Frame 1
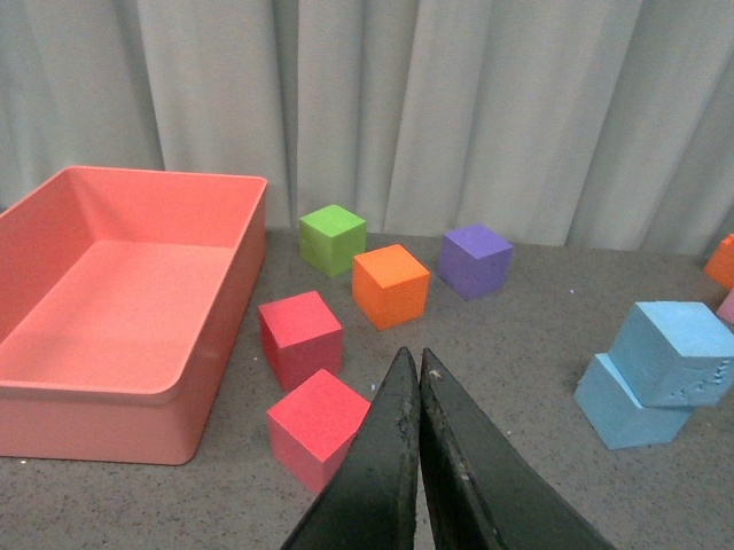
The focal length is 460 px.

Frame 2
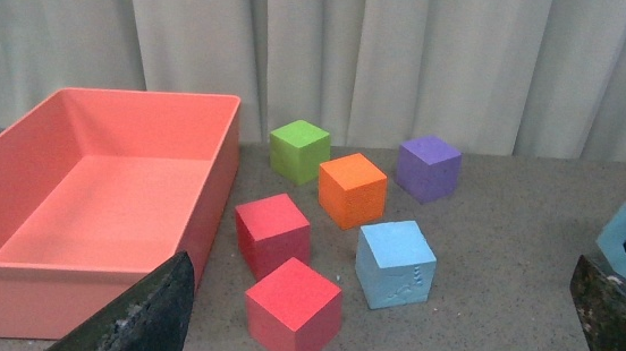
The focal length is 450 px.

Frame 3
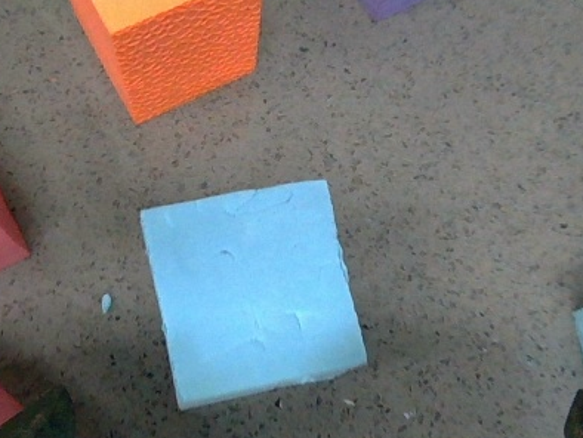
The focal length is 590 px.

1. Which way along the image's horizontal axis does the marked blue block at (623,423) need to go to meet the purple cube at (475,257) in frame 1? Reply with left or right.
Left
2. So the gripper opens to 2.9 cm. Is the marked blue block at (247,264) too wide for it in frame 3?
Yep
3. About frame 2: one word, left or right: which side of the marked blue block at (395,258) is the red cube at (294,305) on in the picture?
Left
